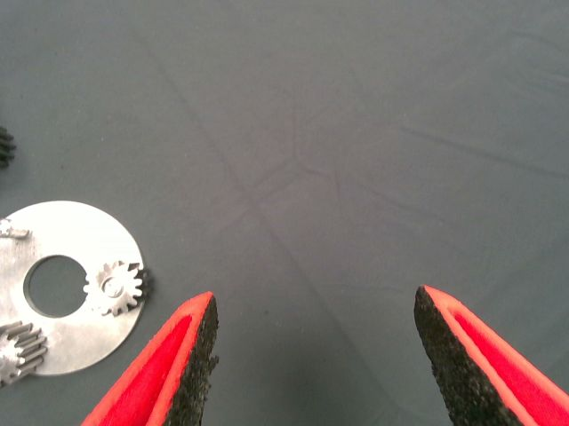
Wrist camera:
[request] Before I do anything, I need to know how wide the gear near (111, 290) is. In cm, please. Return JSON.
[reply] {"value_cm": 4}
